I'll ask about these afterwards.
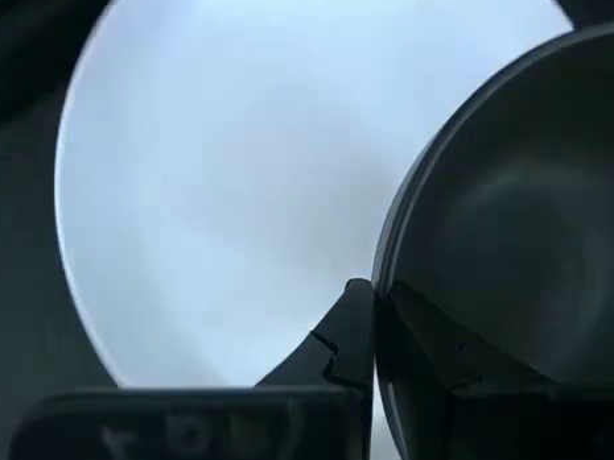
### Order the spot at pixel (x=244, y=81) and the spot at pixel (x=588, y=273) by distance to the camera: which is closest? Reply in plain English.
That's the spot at pixel (x=588, y=273).

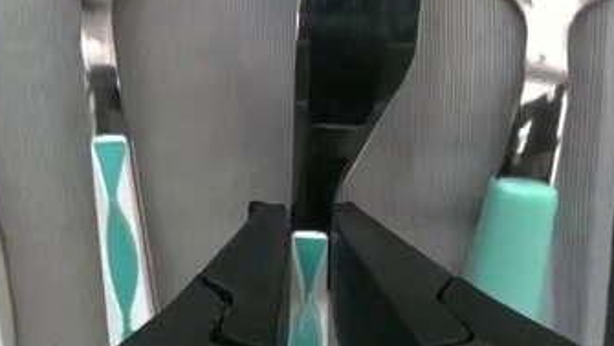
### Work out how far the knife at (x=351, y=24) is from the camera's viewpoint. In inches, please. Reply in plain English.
That's 3.6 in.

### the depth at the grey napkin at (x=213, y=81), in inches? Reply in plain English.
4.2 in or so.

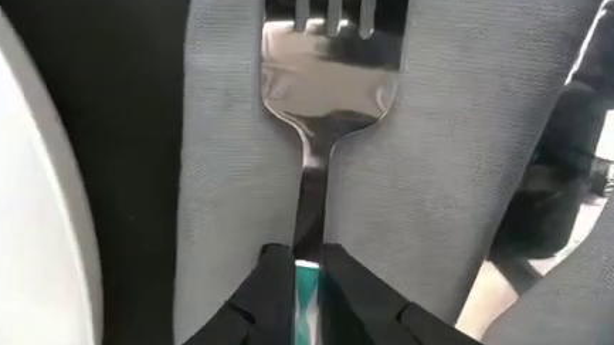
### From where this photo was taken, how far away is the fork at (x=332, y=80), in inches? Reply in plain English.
It's about 3.7 in away.

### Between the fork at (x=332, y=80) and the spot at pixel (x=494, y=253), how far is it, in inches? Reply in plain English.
Straight line: 2.0 in.

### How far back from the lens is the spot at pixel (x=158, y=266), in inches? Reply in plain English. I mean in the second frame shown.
The spot at pixel (x=158, y=266) sits about 4.7 in away.

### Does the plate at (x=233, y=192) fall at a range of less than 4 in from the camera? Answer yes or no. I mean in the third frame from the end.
no

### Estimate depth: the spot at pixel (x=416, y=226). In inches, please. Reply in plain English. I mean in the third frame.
Approximately 4.0 in.

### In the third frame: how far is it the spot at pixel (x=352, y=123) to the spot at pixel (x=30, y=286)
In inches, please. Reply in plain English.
That's roughly 3.9 in.

